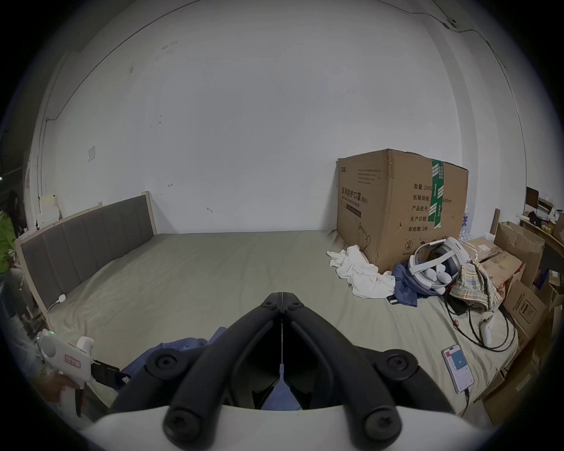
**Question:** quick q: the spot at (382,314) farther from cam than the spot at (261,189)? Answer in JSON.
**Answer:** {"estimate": false}

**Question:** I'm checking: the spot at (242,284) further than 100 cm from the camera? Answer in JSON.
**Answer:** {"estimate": false}

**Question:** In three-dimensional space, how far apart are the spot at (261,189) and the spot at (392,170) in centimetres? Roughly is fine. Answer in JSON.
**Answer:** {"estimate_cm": 83}

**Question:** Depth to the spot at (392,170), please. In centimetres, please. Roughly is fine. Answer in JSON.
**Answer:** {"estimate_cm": 46}

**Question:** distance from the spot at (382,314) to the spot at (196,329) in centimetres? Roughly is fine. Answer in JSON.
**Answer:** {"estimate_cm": 55}

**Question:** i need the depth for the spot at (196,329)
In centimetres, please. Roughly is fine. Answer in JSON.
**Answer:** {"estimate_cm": 38}

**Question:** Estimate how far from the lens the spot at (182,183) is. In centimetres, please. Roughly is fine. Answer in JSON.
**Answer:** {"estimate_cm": 110}

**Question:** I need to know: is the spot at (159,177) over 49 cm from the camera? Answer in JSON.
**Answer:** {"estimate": true}

